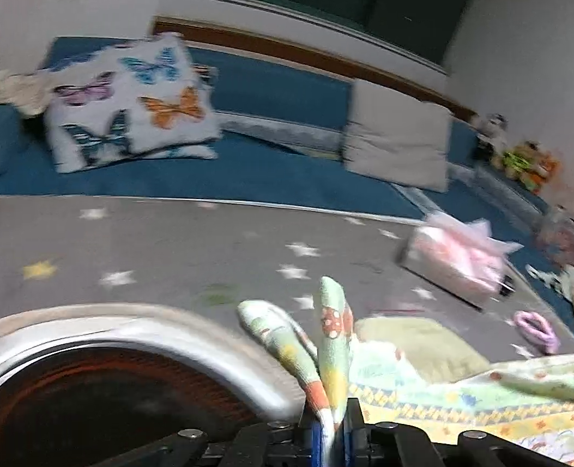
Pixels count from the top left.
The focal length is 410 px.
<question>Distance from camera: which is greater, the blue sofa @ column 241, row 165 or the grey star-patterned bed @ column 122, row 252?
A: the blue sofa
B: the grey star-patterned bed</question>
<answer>A</answer>
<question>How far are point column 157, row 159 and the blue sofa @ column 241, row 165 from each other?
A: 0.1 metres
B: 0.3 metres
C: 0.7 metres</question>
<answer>B</answer>
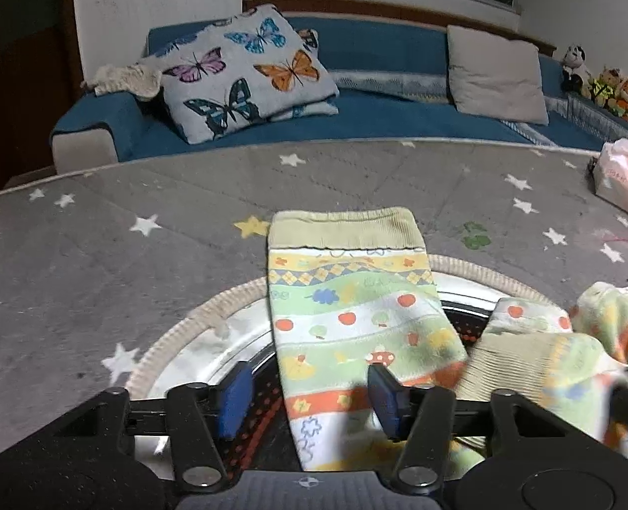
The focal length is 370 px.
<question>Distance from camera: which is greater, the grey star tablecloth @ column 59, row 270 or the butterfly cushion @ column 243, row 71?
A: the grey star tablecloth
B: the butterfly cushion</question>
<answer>B</answer>
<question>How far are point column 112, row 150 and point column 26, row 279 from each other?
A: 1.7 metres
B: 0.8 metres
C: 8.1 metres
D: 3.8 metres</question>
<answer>B</answer>
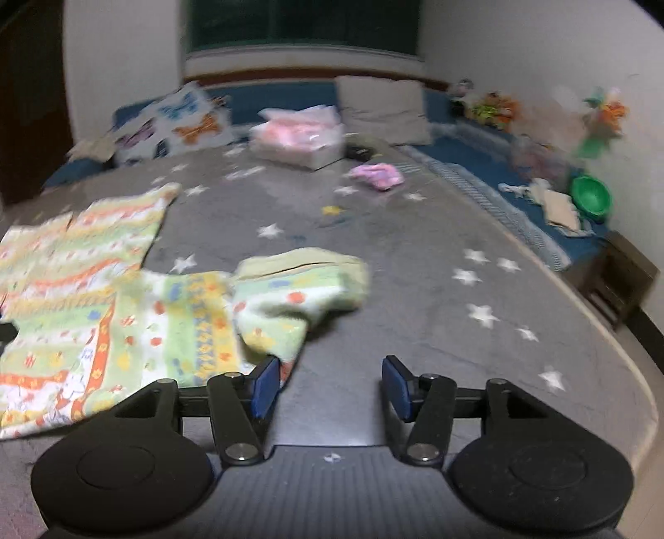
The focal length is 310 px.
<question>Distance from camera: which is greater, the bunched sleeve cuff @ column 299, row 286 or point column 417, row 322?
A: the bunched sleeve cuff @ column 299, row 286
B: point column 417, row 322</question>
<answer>B</answer>
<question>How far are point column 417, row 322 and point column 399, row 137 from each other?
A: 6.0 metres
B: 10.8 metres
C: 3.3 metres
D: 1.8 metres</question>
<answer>D</answer>
